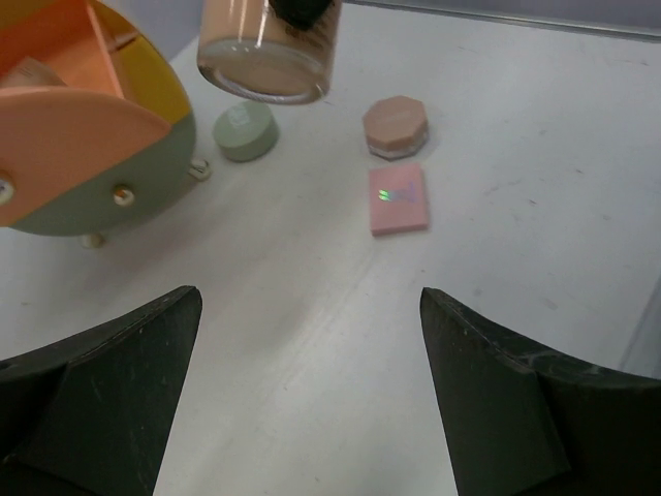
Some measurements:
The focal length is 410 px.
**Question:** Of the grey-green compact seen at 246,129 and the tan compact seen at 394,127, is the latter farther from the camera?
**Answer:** no

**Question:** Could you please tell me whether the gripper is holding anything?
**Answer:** The gripper's dark fingers are open, and nothing is held between them.

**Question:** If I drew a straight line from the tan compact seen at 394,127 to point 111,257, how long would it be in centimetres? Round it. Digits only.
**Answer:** 35

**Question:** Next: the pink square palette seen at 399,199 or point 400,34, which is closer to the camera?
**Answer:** pink square palette seen at 399,199

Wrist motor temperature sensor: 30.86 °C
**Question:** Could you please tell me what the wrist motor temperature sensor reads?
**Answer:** The wrist motor temperature sensor reads 30.86 °C.

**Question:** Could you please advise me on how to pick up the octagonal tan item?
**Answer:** Grip it gently by two opposite flat sides and lift it straight up, keeping it level.

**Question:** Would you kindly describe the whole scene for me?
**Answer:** Several cosmetics-like items rest on a pale, slightly marked surface: a round grey-green one, an octagonal tan one and a pink square one with a shiny mark. A clear container with peach-coloured contents is partly visible at the top, and a rounded peach, yellow and grey-green holder with small round knobs stands at the left. Two dark gripper fingers reach in from the lower corners.

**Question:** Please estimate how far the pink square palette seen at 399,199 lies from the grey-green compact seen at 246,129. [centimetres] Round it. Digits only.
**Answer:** 20

